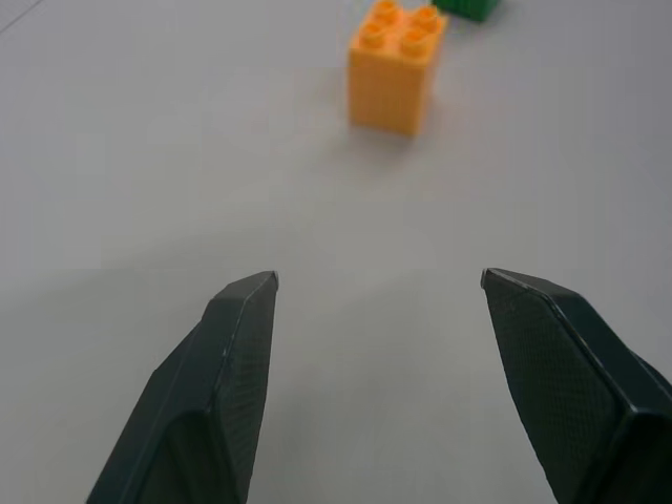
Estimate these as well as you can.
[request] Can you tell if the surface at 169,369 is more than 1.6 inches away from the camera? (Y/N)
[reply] Y
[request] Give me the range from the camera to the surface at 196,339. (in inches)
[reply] 2.6
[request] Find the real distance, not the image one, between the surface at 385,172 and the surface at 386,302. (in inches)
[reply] 2.6
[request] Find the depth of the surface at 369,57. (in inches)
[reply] 5.9
